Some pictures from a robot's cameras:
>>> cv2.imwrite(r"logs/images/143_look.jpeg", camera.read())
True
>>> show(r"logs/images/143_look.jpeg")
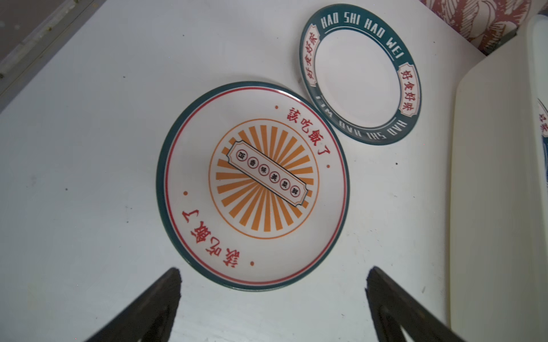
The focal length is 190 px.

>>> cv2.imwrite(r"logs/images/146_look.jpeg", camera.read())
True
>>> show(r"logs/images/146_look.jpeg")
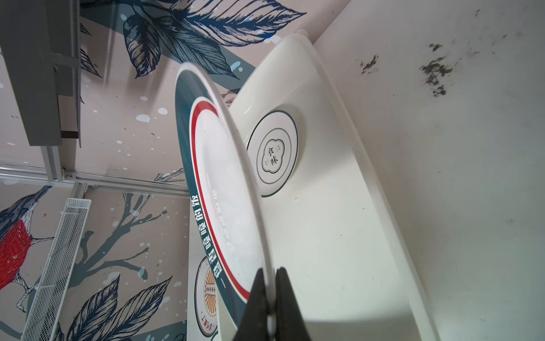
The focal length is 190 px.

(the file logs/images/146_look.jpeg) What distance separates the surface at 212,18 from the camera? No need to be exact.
The surface at 212,18 lies at roughly 358 mm from the camera.
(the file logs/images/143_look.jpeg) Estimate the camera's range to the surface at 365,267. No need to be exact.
The surface at 365,267 sits 210 mm from the camera.
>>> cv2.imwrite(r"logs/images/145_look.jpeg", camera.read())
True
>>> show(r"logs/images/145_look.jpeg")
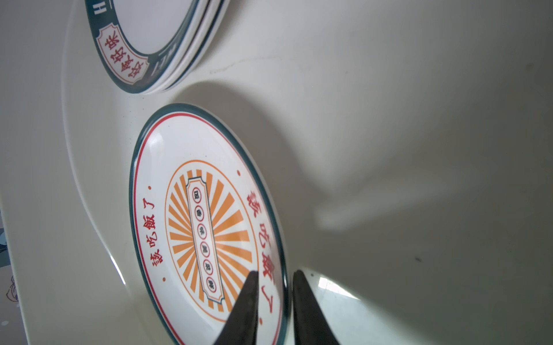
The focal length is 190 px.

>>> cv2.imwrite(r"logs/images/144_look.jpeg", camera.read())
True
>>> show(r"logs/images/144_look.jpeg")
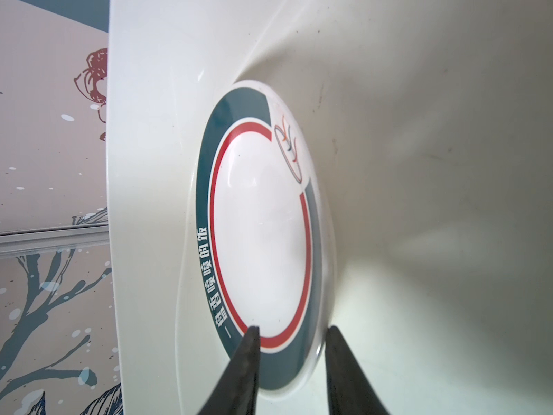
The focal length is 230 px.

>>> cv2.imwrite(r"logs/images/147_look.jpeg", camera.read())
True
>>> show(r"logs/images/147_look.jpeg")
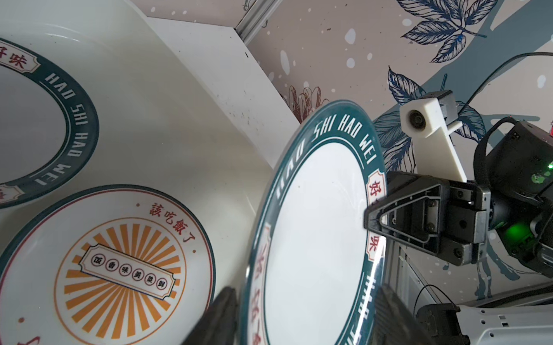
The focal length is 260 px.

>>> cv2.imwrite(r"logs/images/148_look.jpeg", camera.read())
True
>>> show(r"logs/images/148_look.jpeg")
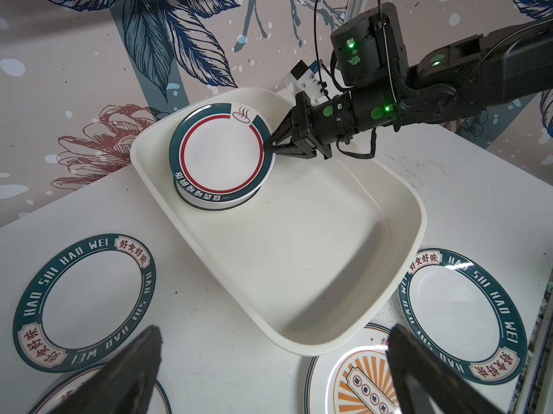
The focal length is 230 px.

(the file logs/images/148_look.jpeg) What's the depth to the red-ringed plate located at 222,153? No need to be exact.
The red-ringed plate located at 222,153 sits 421 mm from the camera.
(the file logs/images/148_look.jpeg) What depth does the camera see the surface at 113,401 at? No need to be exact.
From where the picture was taken, the surface at 113,401 is about 67 mm away.
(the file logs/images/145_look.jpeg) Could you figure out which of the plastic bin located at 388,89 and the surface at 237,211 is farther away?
Out of the plastic bin located at 388,89 and the surface at 237,211, the one further from the camera is the surface at 237,211.
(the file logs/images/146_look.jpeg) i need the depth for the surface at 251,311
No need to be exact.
The surface at 251,311 is at a depth of 67 mm.
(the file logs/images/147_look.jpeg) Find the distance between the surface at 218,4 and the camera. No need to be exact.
By my estimate, the surface at 218,4 is 632 mm from the camera.
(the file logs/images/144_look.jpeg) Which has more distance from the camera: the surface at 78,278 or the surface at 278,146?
Of the surface at 278,146 and the surface at 78,278, the more distant from the viewpoint is the surface at 78,278.
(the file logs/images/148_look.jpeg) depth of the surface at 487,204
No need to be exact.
The camera's distance to the surface at 487,204 comes out to 497 mm.
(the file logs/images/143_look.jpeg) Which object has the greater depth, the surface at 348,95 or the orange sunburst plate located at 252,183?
Between the surface at 348,95 and the orange sunburst plate located at 252,183, the object deeper in the scene is the surface at 348,95.
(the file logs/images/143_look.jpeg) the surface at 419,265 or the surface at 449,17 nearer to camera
Of the surface at 419,265 and the surface at 449,17, the camera is closer to the surface at 419,265.
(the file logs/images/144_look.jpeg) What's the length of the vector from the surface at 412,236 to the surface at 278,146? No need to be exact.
Measured in 3D, the distance from the surface at 412,236 to the surface at 278,146 is 77 mm.
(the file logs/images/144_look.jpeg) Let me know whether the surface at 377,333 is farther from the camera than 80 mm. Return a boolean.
True
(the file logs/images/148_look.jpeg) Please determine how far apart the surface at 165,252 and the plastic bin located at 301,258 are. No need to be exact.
The direct distance between the surface at 165,252 and the plastic bin located at 301,258 works out to 233 mm.
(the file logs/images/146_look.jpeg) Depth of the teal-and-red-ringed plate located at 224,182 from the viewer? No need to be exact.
The range from the camera to the teal-and-red-ringed plate located at 224,182 is 167 mm.
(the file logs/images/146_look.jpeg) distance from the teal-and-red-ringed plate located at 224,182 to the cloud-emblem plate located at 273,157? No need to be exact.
Measured in 3D, the distance from the teal-and-red-ringed plate located at 224,182 to the cloud-emblem plate located at 273,157 is 254 mm.
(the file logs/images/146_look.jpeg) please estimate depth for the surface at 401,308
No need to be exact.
By my estimate, the surface at 401,308 is 208 mm from the camera.
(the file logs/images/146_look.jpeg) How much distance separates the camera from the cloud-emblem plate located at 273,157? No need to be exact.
The depth of the cloud-emblem plate located at 273,157 is 414 mm.
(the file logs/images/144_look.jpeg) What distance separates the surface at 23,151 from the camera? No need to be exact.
The range from the camera to the surface at 23,151 is 320 mm.
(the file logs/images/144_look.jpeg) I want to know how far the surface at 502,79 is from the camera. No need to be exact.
The camera sees the surface at 502,79 at a depth of 64 mm.
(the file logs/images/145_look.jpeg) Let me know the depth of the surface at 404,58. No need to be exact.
The camera's distance to the surface at 404,58 comes out to 65 mm.
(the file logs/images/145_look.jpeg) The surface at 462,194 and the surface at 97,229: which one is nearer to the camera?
Of the surface at 462,194 and the surface at 97,229, the camera is closer to the surface at 462,194.
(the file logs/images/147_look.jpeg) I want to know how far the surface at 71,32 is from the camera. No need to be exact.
Seen from the camera, the surface at 71,32 lies at a depth of 356 mm.
